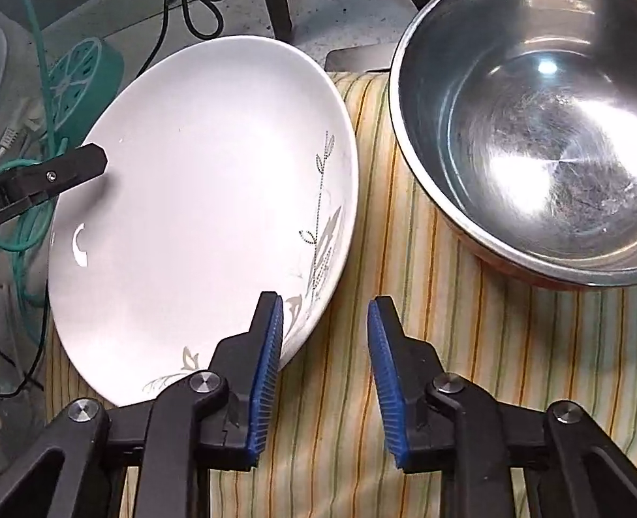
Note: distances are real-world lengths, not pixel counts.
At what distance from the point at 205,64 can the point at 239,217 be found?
0.265ft

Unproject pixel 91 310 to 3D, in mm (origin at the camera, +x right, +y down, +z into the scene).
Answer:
(-116, 30, 183)

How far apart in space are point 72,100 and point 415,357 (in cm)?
34.3

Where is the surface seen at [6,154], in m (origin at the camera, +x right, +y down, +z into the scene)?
(-0.270, -0.079, 0.261)

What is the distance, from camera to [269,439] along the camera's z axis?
153 mm

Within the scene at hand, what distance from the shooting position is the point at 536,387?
0.393 feet

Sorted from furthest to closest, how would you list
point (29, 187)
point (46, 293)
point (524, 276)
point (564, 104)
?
1. point (46, 293)
2. point (29, 187)
3. point (564, 104)
4. point (524, 276)

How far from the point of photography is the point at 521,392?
121 millimetres

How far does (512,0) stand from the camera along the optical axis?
10.5cm

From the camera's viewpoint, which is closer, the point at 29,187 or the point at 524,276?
the point at 524,276

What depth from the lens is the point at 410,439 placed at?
0.072 meters

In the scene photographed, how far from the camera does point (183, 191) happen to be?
195 mm

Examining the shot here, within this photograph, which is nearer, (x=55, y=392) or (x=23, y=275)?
(x=55, y=392)

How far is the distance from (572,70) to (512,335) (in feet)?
0.320

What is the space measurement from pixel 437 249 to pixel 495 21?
0.279ft

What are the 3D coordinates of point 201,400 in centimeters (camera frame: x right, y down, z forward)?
(-2.3, 2.9, 7.6)

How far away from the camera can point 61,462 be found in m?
0.060

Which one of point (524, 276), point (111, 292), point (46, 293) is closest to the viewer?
point (524, 276)

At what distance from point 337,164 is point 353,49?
0.113 metres

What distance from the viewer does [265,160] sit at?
0.179 m

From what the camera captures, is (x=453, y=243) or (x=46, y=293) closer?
(x=453, y=243)

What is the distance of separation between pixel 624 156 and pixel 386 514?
0.156m

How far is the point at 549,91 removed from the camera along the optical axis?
0.119m
